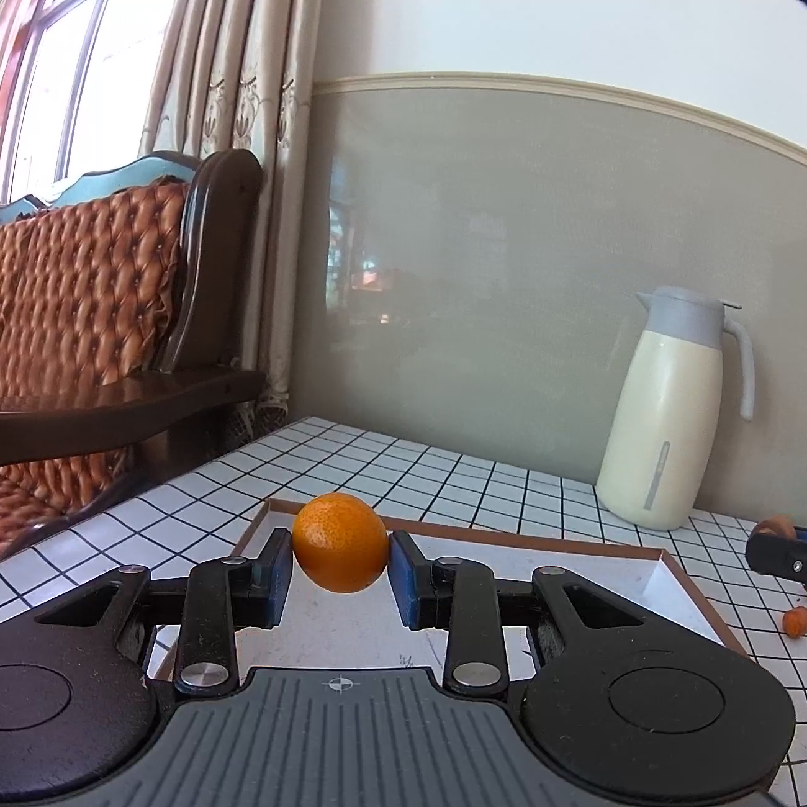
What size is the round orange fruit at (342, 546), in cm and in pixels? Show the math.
True size ≈ 3.2 cm
Endpoints: (307, 503), (372, 582)
Apparent size = √((372 − 307)² + (582 − 503)²) = 102 px
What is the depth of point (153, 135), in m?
0.686
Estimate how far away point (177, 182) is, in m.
0.617
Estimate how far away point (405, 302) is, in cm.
66.8
